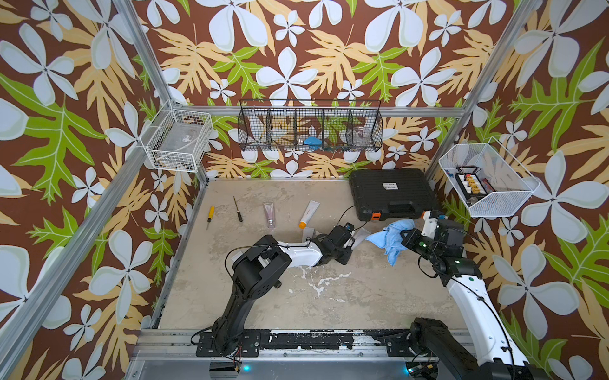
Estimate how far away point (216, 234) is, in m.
1.029
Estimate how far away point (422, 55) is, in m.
0.811
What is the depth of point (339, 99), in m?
0.928
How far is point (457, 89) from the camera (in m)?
0.907
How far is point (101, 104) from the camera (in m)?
0.628
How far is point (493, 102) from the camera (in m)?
0.835
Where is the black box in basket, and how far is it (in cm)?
(469, 182), 84.7 cm
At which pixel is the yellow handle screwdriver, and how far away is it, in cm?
(212, 210), 109.3 cm
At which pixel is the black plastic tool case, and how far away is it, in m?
(382, 193), 1.102 m
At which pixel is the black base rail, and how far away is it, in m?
(397, 342), 0.756 m
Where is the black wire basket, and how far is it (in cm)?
(276, 125), 100.5 cm
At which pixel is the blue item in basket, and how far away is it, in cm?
(313, 142), 96.3 cm
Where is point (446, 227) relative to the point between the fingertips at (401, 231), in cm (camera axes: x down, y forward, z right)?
-3.6, -21.2, 2.9
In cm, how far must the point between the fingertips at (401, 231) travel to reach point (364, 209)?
22.2
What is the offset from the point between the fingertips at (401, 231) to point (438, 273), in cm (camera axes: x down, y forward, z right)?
7.2, -24.4, -0.9
